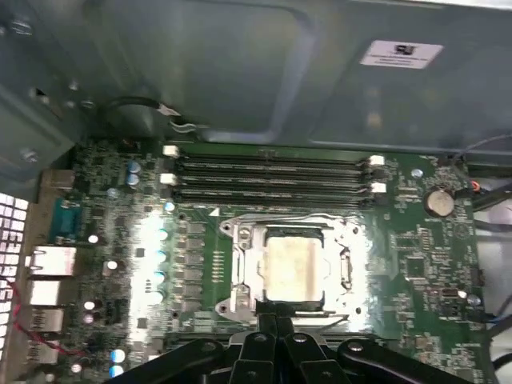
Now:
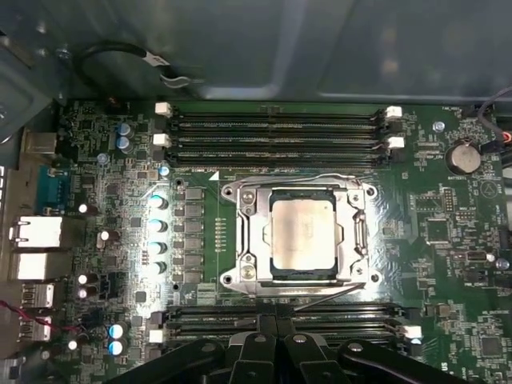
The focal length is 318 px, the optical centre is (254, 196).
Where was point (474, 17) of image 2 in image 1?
[439, 92]
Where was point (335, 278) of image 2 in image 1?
[322, 309]
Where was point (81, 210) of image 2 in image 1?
[90, 239]
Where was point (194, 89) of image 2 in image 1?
[198, 133]
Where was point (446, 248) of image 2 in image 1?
[423, 284]
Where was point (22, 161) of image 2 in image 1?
[42, 194]
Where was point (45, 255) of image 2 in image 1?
[57, 283]
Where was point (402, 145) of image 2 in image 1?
[384, 190]
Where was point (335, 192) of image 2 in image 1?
[323, 230]
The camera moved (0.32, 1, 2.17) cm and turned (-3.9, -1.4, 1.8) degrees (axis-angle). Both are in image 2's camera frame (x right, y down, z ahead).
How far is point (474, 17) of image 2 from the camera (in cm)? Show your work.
In image 1: (439, 92)
Lens distortion: small
Without the rotation = (439, 92) rotated by (3.9, 1.4, -1.8) degrees = (451, 59)
Disparity in y = 59 - 17 = 42 px
Pixels from centre = 59 - 196 = -137 px
Depth = (focal length × move down - pixels from centre × move ahead) / disparity = (318 × 1 - (-137) × 2.17) / 42 = (318 - (-297.29)) / 42 = 615.29 / 42 = 14.6 cm
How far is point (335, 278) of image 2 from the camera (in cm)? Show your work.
In image 1: (322, 309)
Lens distortion: small
Without the rotation = (322, 309) rotated by (3.9, 1.4, -1.8) degrees = (332, 283)
Disparity in y = 283 - 278 = 5 px, too small to triangulate
Depth by eye ≈ 19.9 cm
